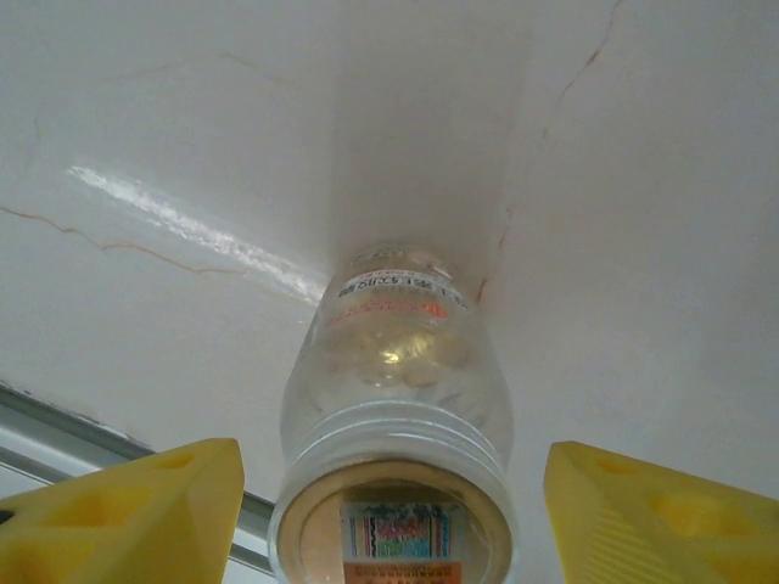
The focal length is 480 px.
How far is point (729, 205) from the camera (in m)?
0.144
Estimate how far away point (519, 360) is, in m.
0.166
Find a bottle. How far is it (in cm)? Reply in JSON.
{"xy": [398, 419], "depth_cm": 8.1}
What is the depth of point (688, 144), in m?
0.139
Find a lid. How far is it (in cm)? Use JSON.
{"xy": [382, 522], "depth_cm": 7.8}
